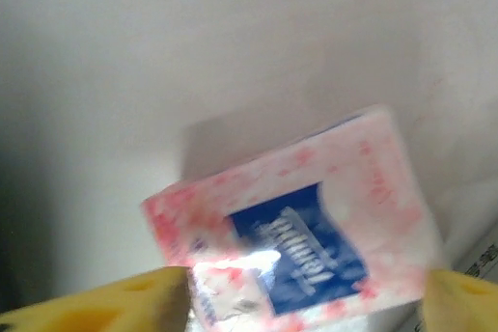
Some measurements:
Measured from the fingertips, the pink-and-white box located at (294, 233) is 14 millimetres away.
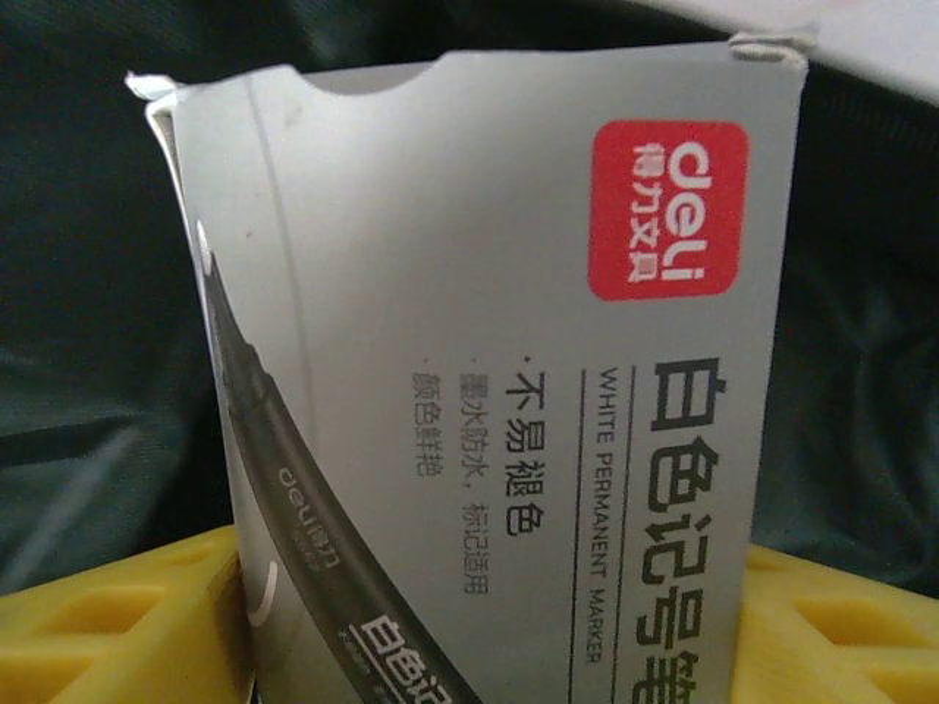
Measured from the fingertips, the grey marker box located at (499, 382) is 47 millimetres away.
